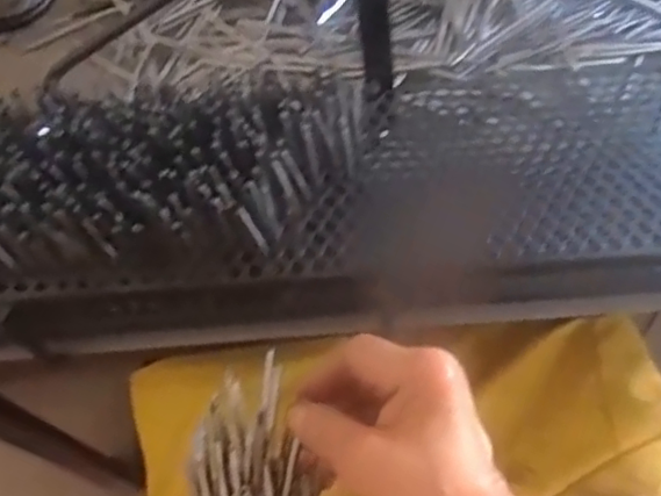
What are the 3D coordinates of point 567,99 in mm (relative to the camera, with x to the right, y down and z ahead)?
(166, -104, 458)

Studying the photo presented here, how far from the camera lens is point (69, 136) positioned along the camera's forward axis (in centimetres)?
40.3

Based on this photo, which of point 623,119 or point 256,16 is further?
point 256,16

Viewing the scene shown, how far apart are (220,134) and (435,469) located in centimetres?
22.0

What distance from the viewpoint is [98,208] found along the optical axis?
1.242 ft

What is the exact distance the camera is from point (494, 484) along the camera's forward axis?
0.888 feet

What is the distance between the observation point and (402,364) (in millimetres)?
283

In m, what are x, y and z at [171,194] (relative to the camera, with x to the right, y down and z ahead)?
(-0.085, -0.030, 0.376)

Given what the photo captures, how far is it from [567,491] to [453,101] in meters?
0.25

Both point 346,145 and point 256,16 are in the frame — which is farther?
point 256,16

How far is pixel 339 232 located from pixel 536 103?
0.17 meters

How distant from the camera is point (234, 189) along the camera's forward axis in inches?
14.67

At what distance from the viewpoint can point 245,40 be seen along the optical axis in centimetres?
57.9

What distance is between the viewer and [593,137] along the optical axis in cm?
43.3

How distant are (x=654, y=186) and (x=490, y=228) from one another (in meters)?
0.11

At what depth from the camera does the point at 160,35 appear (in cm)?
58.9

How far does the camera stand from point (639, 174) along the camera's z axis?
40.5 centimetres

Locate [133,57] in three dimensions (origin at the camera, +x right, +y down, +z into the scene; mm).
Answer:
(-166, -164, 583)

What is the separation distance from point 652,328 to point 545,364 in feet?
1.87
